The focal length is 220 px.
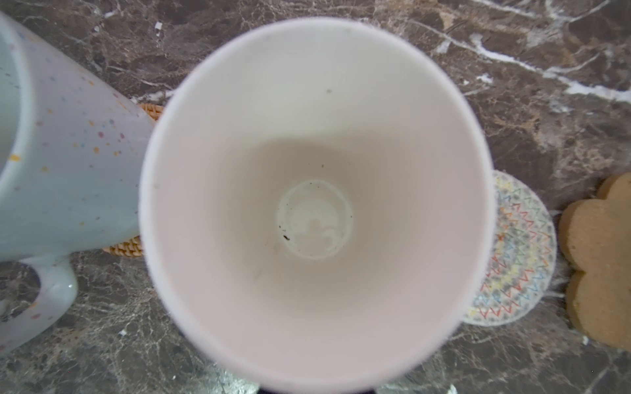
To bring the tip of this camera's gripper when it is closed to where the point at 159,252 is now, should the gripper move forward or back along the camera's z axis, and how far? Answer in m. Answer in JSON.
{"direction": "back", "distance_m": 0.045}

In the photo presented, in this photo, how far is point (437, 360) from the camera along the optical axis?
158mm

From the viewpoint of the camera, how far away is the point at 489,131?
0.574ft

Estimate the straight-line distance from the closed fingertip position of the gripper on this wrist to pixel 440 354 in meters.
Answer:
0.125

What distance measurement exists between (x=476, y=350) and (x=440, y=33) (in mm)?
232

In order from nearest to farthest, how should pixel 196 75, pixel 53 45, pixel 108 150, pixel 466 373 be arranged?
pixel 196 75 → pixel 108 150 → pixel 466 373 → pixel 53 45

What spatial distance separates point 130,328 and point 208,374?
0.207 feet

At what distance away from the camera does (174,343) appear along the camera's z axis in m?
0.156

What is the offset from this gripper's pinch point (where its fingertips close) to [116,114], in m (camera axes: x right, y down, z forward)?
(-0.090, -0.086, 0.008)

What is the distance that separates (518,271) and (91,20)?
377 millimetres

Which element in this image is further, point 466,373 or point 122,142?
point 466,373

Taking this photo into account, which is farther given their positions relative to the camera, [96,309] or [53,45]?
[53,45]

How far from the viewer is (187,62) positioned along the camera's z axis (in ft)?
0.584

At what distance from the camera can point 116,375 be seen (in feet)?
0.504

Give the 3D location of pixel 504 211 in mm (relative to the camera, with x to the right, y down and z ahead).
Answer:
(140, 10, 162)

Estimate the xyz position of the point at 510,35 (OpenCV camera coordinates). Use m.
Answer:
(0.164, -0.126, 0.184)

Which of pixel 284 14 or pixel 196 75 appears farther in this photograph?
pixel 284 14

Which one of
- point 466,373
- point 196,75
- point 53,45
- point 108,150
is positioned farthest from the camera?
point 53,45

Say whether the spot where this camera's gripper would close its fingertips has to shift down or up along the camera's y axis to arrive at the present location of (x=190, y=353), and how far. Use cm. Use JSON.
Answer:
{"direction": "down", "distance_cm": 5.3}

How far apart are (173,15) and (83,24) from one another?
2.86 inches

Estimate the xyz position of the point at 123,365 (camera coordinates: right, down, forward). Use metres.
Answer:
(-0.132, 0.110, 0.154)

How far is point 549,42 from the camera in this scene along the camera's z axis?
0.184 meters

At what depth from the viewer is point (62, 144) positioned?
0.077 meters

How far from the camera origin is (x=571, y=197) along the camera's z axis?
0.559ft

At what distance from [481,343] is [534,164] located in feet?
0.440

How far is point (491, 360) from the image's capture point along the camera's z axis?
158mm
